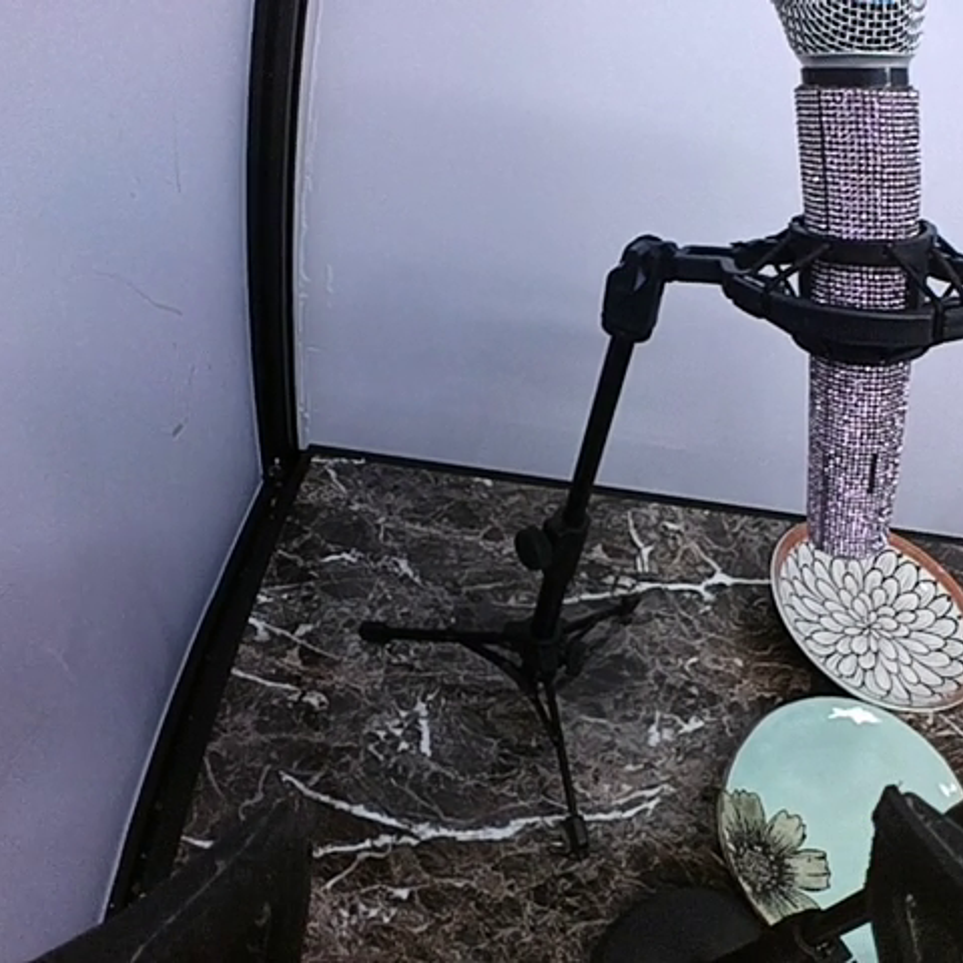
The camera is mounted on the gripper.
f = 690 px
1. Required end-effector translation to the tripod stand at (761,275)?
Right 5.9cm, up 6.3cm, forward 16.2cm.
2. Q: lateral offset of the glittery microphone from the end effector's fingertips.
Right 8.0cm.
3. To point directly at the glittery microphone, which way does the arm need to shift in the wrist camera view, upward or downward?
Up.
